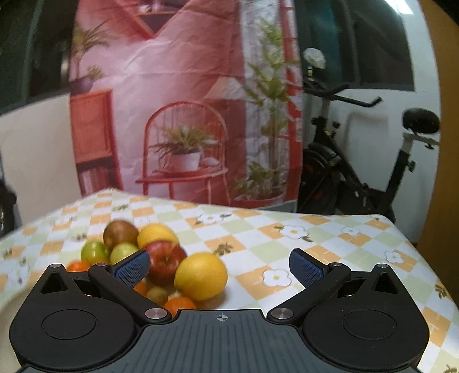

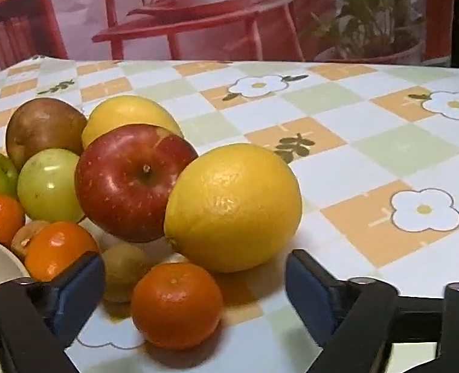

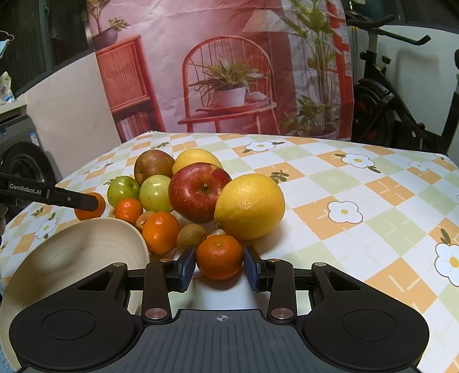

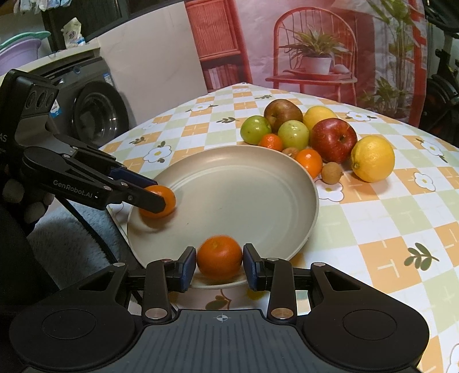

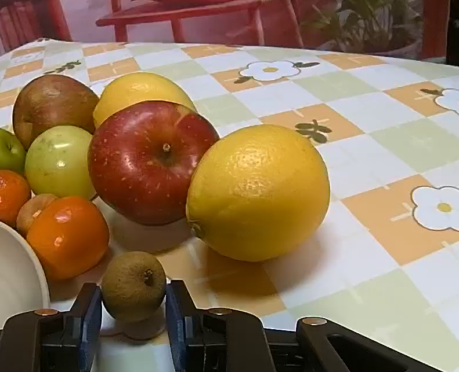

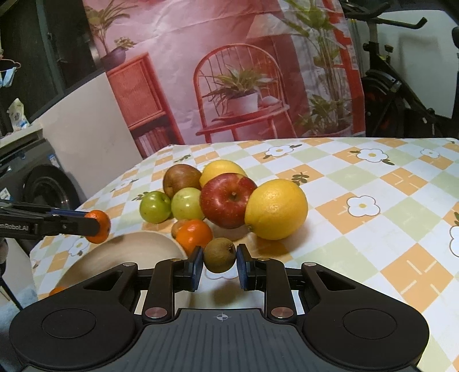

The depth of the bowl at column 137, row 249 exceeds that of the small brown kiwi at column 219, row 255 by 111 mm.
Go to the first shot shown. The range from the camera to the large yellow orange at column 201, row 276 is 219 mm.
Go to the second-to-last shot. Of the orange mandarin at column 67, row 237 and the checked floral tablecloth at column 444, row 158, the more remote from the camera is the checked floral tablecloth.
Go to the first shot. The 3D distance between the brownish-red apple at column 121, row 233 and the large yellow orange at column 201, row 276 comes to 160 mm.
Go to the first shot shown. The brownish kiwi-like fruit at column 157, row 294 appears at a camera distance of 221 mm.
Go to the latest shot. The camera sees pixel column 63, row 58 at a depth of 936 mm.
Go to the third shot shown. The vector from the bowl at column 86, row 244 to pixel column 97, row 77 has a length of 1163 mm.
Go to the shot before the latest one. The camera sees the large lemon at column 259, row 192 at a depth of 164 mm.
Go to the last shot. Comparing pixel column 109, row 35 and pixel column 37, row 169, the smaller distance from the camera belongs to pixel column 109, row 35.
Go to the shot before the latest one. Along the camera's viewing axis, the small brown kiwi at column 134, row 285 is 135 mm out.
